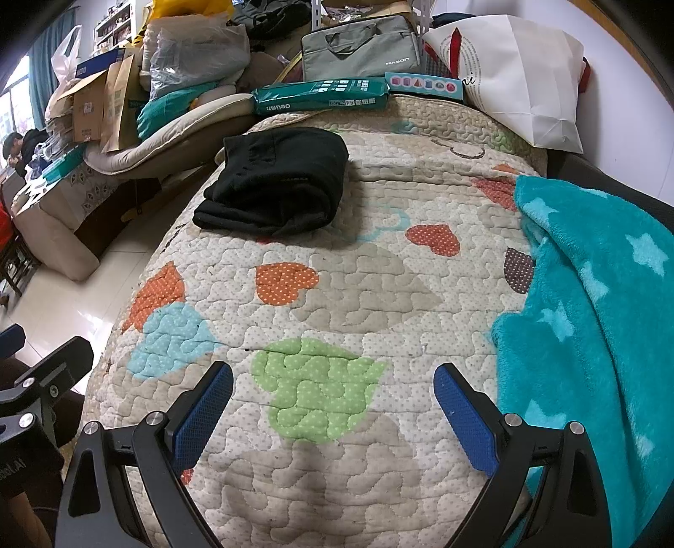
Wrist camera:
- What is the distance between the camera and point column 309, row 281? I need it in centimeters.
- That's 23.7 cm.
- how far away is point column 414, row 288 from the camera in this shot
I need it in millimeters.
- The depth is 230 mm.
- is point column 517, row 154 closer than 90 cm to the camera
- yes
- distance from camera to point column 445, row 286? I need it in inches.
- Estimated at 9.1 in.
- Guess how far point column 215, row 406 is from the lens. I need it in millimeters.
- It's roughly 92 mm from the lens.
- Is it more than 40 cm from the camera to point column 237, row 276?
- no
